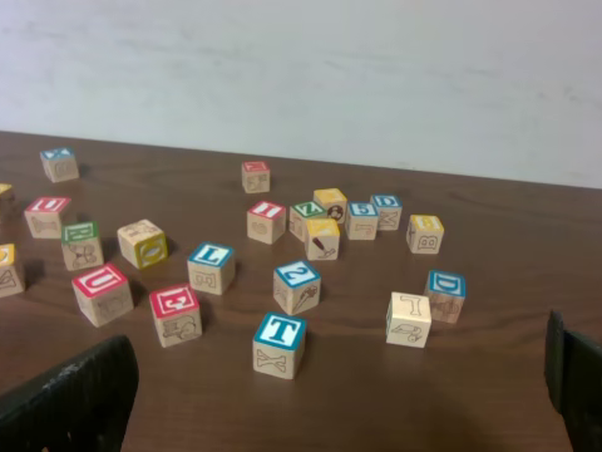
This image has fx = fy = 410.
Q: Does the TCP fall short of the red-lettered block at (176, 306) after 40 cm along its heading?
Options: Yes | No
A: No
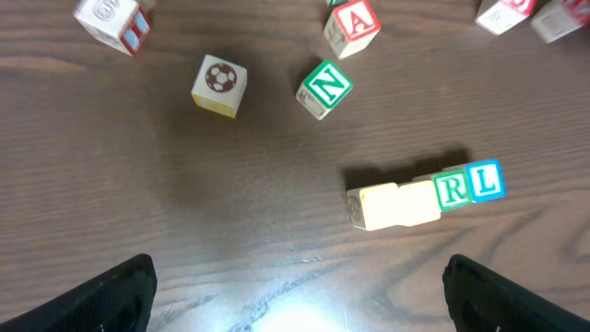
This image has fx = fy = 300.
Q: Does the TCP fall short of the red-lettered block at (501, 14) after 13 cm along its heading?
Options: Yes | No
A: Yes
